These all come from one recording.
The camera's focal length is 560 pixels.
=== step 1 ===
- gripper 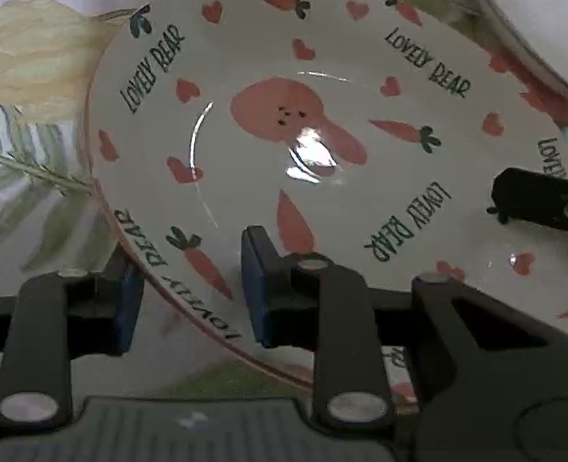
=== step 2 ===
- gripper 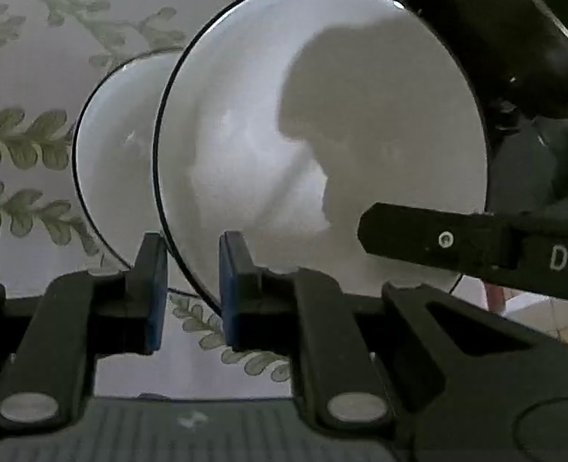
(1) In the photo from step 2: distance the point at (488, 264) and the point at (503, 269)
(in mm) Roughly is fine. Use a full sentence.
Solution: As the crow flies, the point at (488, 264) to the point at (503, 269) is 6 millimeters.
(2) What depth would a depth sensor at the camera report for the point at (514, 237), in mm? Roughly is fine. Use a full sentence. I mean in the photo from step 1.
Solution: The camera is separated from the point at (514, 237) by 210 millimeters.
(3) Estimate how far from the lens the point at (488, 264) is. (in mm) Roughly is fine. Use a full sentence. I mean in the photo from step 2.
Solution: The estimated depth of the point at (488, 264) from the camera is 160 millimeters.
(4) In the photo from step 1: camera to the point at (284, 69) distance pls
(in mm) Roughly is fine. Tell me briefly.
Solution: The scene depth at the point at (284, 69) is 220 millimeters.
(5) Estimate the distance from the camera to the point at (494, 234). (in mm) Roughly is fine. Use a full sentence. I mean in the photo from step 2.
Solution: From the lens, the point at (494, 234) is about 157 millimeters away.
